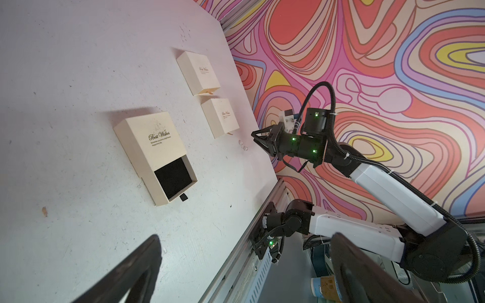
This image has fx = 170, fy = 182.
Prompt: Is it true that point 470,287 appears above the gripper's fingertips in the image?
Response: No.

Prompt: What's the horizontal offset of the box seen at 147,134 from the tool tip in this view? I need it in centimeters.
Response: My estimate is 14.4 centimeters left.

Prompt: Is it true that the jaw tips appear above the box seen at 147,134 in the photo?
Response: No.

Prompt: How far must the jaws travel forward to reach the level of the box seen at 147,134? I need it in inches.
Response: That'd be 6.9 inches.

